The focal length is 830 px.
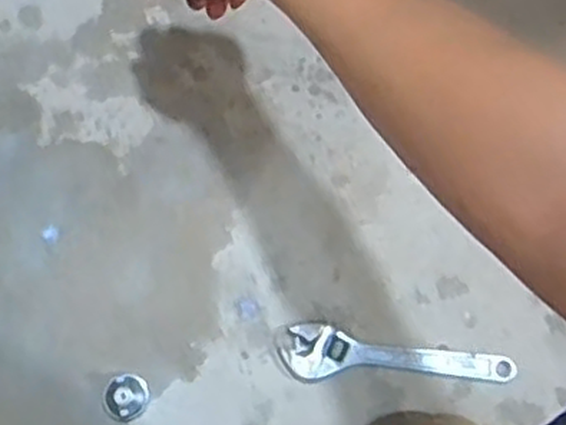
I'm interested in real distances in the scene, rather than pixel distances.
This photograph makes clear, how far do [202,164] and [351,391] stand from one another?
236mm

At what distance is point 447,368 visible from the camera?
72.2 centimetres

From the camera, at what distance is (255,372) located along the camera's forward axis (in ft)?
2.35

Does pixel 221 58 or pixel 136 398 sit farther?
pixel 221 58

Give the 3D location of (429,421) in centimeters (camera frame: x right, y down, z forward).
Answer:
(11.9, 17.0, 70.0)

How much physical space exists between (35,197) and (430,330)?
1.205ft

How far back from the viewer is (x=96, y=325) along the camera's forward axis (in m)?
0.72

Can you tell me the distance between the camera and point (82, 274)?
0.73m

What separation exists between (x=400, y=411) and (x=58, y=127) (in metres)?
0.40

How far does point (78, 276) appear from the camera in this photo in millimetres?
725

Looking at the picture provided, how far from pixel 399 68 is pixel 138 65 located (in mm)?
426

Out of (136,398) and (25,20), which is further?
(25,20)

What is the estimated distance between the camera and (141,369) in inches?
28.10

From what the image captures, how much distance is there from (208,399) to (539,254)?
0.43m

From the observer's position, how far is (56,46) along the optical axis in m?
0.76

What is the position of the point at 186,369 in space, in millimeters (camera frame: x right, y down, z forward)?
(-83, 134, 717)

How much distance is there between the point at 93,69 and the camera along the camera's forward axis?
76.1 cm

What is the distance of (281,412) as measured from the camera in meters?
0.71

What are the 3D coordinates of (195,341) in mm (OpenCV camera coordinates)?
(-76, 110, 721)

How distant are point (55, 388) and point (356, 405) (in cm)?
25.7
